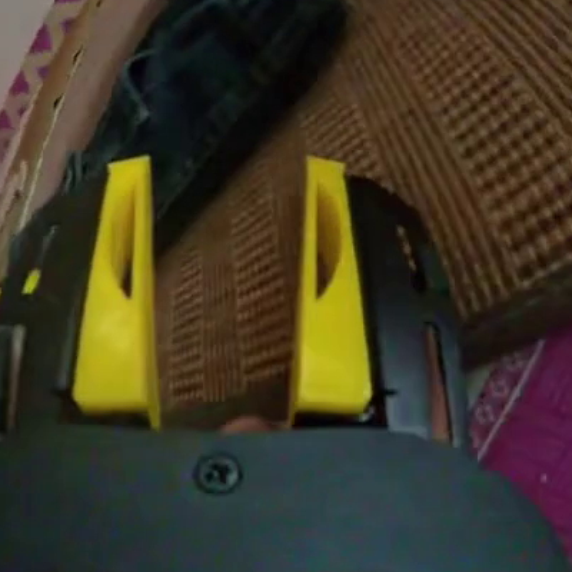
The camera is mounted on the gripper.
### Need depth of the surface at (459, 260) from the camera. In meters, please.
0.138 m

### Calculate the distance from the surface at (435, 102) to the surface at (485, 206). In meters, please.
0.053 m

### If you stretched a string from the surface at (233, 255) straight to the surface at (511, 3), how long would it be (meters)?
0.190 m

### Let me know how far beyond the surface at (485, 206) the surface at (435, 102) sits along the viewing direction. In meters, please.
0.020 m

